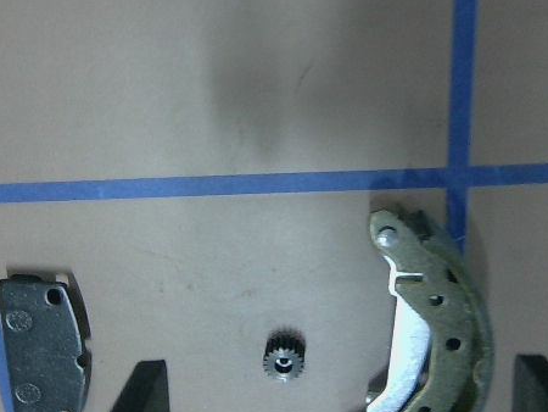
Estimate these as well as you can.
In order to align with the small dark toothed bearing gear, should the arm translate left or right?
=> left
How much farther forward along the gripper's pointing direction is the small dark toothed bearing gear than the fingertips in cm?
=> 12.5 cm
